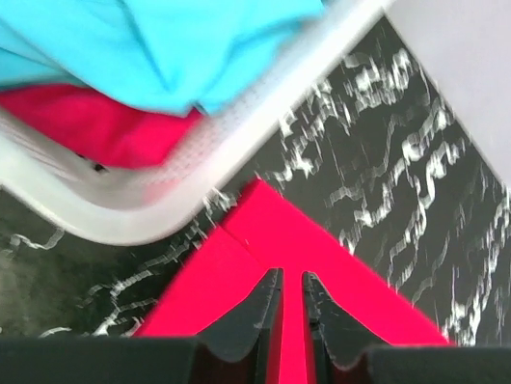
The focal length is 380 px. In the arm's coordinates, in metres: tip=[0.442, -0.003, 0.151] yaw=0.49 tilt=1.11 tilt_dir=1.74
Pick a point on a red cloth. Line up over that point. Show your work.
Red cloth: pixel (108, 132)
Where the gripper would land: (193, 287)
Gap right in the image ≈ -0.063 m
Gap up in the image ≈ 0.089 m
Image right, in the arm's axes = (cos(yaw), sin(yaw)) = (cos(0.49), sin(0.49)) = (0.882, 0.471)
Image up, in the arm's axes = (-sin(yaw), cos(yaw)) = (-0.471, 0.882)
Move = gap right · image right + gap up · image up = -0.063 · (0.882, 0.471) + 0.089 · (-0.471, 0.882) = (-0.097, 0.049) m
Goal = tip + move = (0.442, -0.003) + (-0.097, 0.049) = (0.345, 0.046) m
Length of the move = √((-0.097)² + 0.049²) = 0.109 m
Lined up before the move (within 0.02 m)? 0.109 ≥ 0.02, so no
